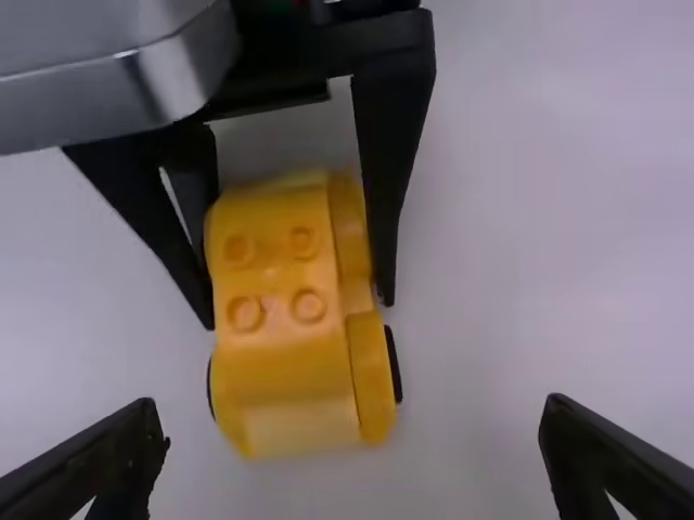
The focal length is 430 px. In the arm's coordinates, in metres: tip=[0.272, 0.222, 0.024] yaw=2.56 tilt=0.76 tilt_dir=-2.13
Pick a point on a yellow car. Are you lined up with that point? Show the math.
Yellow car: at (290, 358)
Where the gripper would land if lowered vertically: (354, 416)
Gap right in the image ≈ -0.016 m
Gap up in the image ≈ 0.015 m
Image right, in the arm's axes = (cos(yaw), sin(yaw)) = (cos(2.56), sin(2.56)) = (-0.836, 0.549)
Image up, in the arm's axes = (-sin(yaw), cos(yaw)) = (-0.549, -0.836)
Move = gap right × image right + gap up × image up = -0.016 × (-0.836, 0.549) + 0.015 × (-0.549, -0.836) = (0.005, -0.021) m
Target = tip + move = (0.272, 0.222) + (0.005, -0.021) = (0.277, 0.201) m
Length of the move = √(0.005² + (-0.021)²) = 0.022 m
Lined up (within 0.02 m)? 0.022 ≥ 0.02, so no
